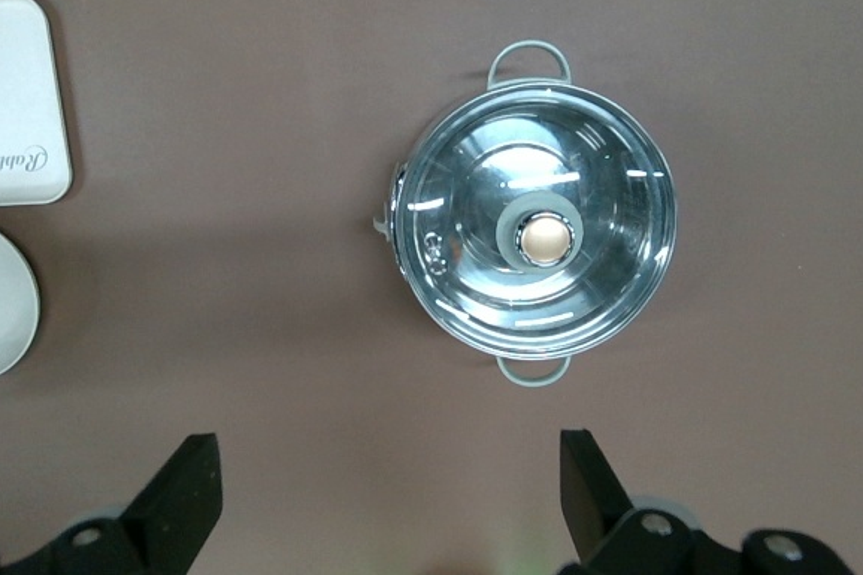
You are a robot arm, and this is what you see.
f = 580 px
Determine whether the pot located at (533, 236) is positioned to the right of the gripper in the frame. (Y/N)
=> Y
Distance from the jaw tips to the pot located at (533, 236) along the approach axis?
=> Approx. 293mm.
